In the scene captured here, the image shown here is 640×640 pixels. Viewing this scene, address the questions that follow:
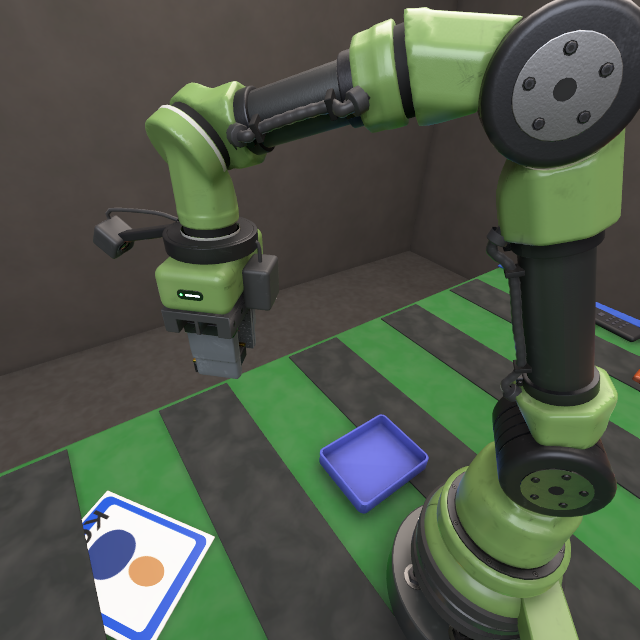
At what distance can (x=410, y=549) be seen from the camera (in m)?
0.453

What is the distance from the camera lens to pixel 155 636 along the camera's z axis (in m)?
0.410

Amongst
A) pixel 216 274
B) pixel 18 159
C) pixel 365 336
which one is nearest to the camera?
pixel 216 274

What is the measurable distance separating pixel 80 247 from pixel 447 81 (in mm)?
1908

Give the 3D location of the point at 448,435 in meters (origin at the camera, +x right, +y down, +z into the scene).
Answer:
(0.223, 0.200, 0.651)

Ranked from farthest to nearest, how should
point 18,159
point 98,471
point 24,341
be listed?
point 24,341 > point 18,159 > point 98,471

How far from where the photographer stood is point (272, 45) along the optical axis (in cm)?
175.3

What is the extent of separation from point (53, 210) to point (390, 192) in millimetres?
2018

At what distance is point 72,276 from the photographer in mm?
1728

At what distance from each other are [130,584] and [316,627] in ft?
0.743

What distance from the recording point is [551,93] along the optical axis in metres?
0.160

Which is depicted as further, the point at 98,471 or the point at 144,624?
the point at 98,471

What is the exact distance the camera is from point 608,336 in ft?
3.040

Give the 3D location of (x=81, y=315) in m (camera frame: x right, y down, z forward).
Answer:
(-1.168, -0.022, 1.836)

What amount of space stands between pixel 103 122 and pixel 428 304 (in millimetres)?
1484

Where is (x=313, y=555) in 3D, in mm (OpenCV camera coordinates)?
(-8, 304, 483)

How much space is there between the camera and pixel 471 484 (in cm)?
34.5

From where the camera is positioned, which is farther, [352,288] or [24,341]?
[352,288]

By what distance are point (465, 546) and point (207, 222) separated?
354 mm

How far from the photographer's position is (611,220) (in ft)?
0.622

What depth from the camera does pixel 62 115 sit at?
56.51 inches

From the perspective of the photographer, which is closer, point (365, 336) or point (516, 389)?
point (516, 389)

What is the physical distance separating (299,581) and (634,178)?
2306mm
